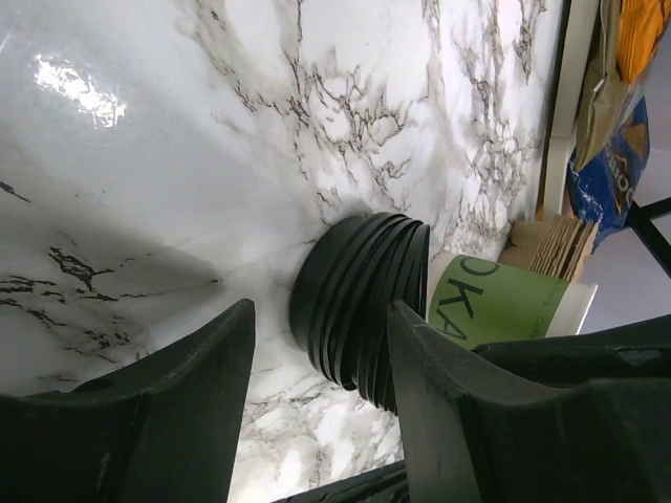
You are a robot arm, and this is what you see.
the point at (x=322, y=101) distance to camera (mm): 163
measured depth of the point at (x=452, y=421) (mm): 64
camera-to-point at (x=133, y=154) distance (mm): 111
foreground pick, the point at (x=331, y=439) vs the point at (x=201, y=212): point at (x=201, y=212)
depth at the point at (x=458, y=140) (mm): 285
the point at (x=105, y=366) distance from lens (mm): 126
